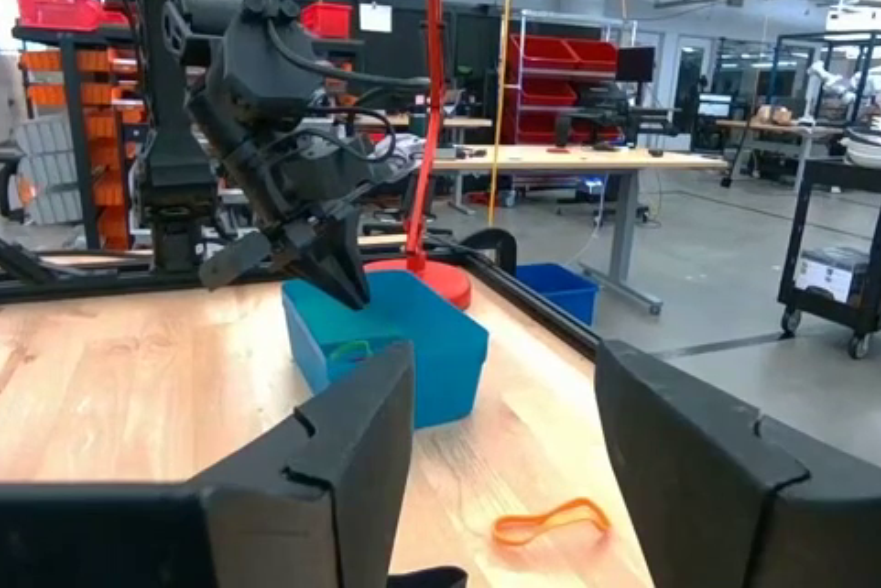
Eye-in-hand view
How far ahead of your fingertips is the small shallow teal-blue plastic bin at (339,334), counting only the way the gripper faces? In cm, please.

Around 34.5 cm to go.

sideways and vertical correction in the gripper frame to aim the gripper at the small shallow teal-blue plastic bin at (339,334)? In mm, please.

You'd move 100 mm left and 175 mm down.

